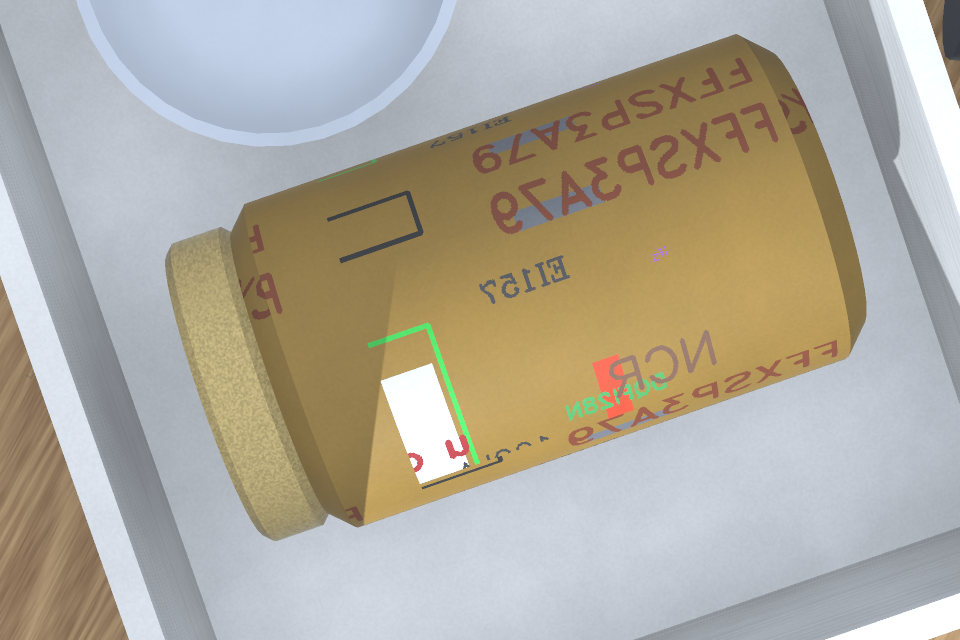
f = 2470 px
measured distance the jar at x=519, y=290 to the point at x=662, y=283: 30 millimeters
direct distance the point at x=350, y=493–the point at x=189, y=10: 129 millimeters
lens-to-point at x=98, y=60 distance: 582 millimeters
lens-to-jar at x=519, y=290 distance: 510 millimeters
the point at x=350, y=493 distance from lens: 524 millimeters
